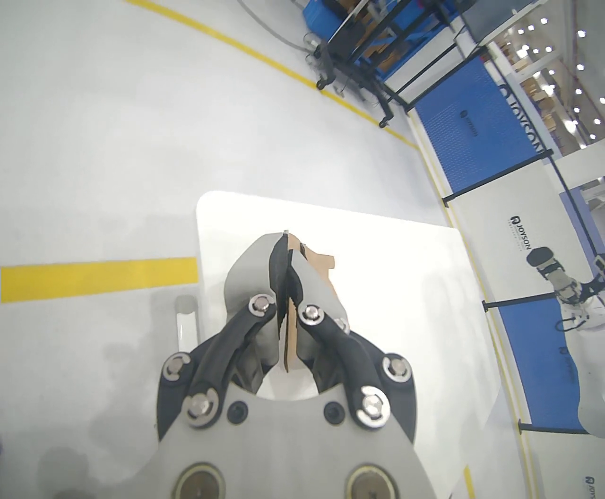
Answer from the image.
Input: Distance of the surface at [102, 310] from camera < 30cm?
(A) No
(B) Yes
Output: A
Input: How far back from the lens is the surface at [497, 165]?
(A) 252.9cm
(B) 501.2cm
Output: A
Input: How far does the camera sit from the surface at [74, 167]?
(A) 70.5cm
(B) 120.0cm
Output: A
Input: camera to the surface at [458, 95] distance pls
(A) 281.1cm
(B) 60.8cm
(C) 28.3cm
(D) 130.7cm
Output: A
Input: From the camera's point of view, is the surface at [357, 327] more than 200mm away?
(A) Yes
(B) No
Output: A
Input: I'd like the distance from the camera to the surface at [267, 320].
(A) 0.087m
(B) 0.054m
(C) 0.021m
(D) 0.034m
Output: A
